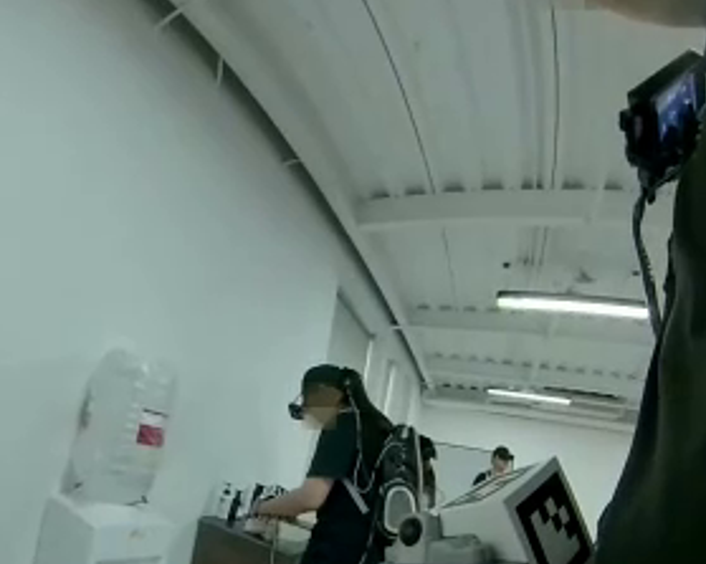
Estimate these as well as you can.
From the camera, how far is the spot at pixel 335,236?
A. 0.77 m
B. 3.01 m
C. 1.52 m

B.

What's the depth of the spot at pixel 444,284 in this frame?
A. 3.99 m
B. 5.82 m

A.

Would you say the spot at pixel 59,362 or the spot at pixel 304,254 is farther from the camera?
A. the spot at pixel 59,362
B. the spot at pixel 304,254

B.

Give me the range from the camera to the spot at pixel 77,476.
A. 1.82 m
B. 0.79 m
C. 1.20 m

B.

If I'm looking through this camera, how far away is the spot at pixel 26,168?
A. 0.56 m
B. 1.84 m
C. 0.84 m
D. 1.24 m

C.

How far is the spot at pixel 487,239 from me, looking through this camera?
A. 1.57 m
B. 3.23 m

B.

